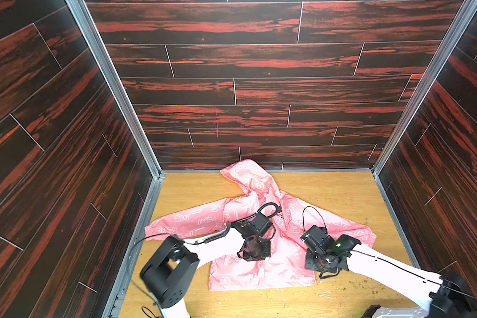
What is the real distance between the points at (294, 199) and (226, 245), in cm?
54.4
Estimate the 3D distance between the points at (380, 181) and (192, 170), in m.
1.030
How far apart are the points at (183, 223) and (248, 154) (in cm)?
46.7
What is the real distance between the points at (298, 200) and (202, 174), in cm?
52.1
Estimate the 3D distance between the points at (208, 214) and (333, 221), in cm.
55.7
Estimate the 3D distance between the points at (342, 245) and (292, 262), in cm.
34.0
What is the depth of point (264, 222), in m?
0.722
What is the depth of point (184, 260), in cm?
46.4
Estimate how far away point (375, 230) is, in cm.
99.5
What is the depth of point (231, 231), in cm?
64.4
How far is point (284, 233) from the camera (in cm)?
98.1
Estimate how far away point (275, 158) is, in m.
1.186
